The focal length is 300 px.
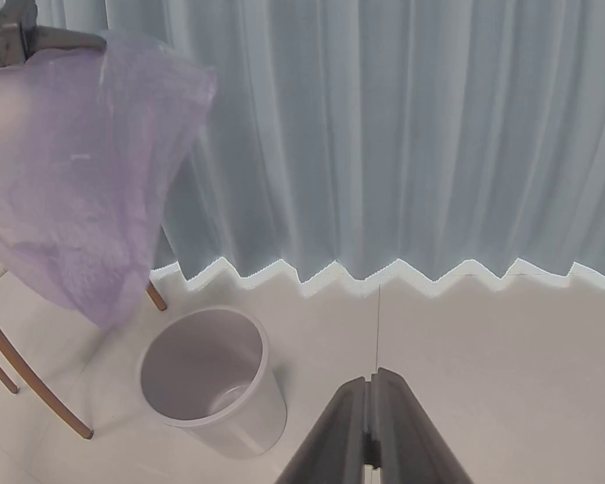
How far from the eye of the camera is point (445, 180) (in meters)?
0.613

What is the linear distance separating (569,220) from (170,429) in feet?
3.570

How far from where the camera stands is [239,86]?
0.682 m

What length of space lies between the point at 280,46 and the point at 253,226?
48.7 centimetres

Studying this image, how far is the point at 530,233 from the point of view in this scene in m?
0.649

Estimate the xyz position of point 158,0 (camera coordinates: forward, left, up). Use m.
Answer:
(0.586, 0.378, 0.560)

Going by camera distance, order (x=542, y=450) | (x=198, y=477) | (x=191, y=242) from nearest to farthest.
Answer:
(x=542, y=450) → (x=198, y=477) → (x=191, y=242)

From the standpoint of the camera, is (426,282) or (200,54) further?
(426,282)

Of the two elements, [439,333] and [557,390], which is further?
[439,333]

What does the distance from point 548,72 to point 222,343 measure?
866 mm

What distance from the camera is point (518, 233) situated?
2.093 ft

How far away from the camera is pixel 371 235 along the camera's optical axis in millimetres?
771

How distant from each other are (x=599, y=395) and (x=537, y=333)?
0.207 m

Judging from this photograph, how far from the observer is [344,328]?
74.5 centimetres

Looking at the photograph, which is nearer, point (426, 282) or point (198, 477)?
point (198, 477)

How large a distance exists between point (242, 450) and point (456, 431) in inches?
15.46

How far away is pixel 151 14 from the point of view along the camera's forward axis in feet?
1.951

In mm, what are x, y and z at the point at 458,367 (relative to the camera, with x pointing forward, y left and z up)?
(564, -325, -277)

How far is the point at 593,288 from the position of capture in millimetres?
588

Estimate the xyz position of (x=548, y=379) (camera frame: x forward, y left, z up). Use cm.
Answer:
(46.6, -50.1, -30.5)

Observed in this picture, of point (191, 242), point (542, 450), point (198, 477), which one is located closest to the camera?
point (542, 450)

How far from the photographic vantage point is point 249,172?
0.797m

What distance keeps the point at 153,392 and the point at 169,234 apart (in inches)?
19.97
